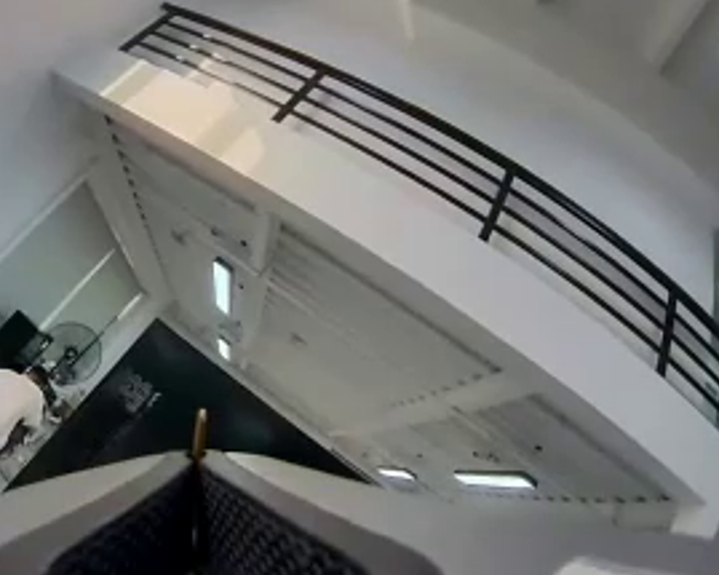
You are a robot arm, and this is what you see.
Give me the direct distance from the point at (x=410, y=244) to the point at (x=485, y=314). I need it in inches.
20.5 in

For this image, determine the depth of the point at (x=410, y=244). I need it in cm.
224.2 cm

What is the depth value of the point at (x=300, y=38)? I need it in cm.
309.6 cm

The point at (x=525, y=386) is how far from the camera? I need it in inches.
101.8 in

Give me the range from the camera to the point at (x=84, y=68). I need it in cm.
217.8 cm

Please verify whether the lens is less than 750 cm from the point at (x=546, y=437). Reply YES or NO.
YES

